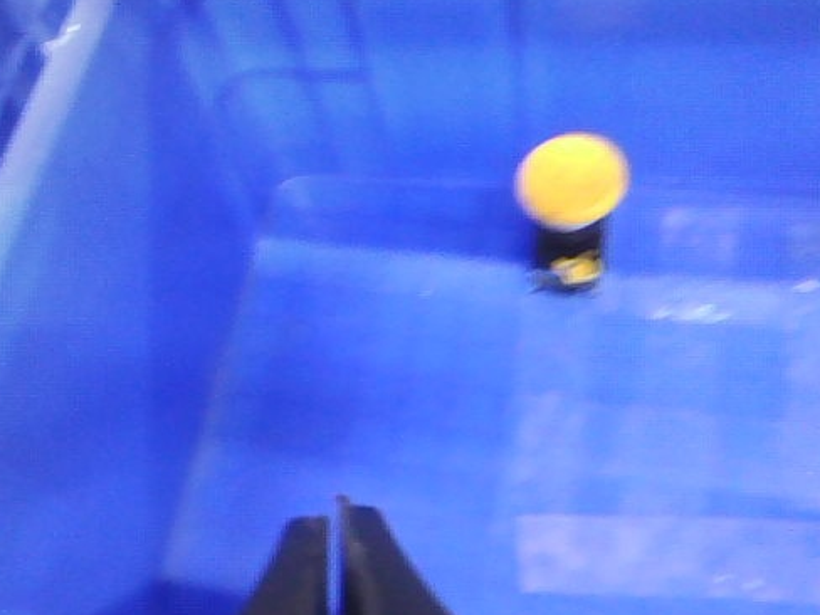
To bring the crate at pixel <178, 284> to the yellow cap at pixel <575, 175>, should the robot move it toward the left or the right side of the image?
Right.

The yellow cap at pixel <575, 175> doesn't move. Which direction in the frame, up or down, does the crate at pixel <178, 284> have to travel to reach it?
Up.

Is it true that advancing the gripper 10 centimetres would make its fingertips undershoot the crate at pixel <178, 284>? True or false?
True.

